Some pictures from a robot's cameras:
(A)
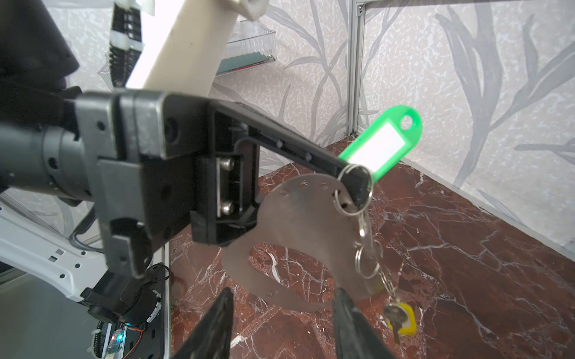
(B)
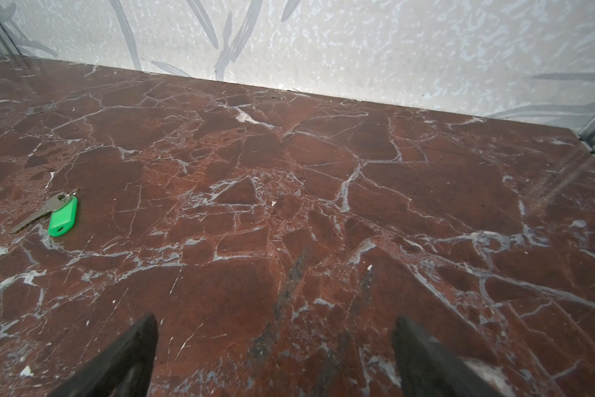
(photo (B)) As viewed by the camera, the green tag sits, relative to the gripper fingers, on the left.
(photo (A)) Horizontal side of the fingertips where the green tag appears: right
